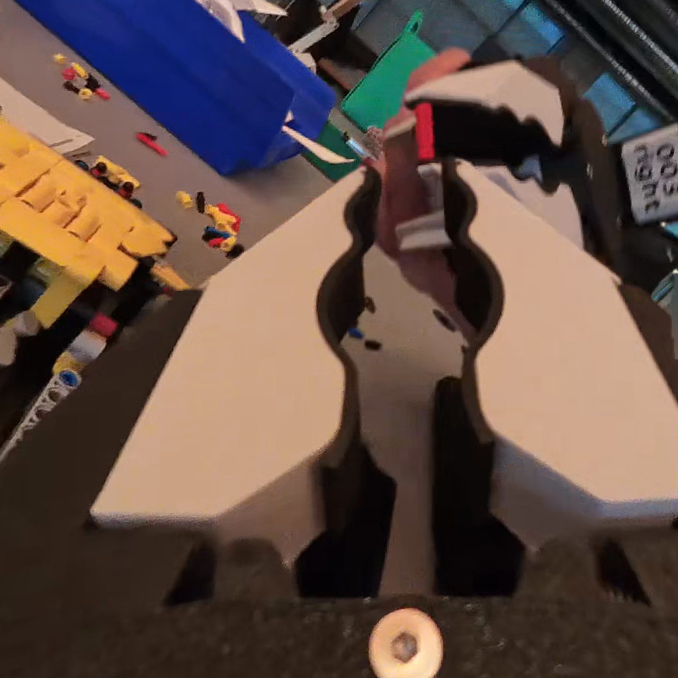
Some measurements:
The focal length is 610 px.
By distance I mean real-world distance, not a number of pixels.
**How far off is the point at (612, 291) from the point at (390, 425)?**
About 318 mm apart.

**how much deeper in the frame is the point at (158, 147) than the point at (620, 189)**
Around 200 mm deeper.

**The point at (297, 101) and the point at (555, 414): which one is nearer to the camera?**
Should be the point at (555, 414).

**Estimate how far from the lens the point at (390, 425) is.**
402 mm or so.

**What's the z-distance of the point at (71, 419) from the camera?**
The camera is 82 mm from the point at (71, 419).

**Does the gap between the lens and the point at (612, 291) exceed 40 mm? (Y/N)**
Y

**Measure the straight-line distance from the point at (71, 419) to the point at (158, 147).**
I get 432 mm.

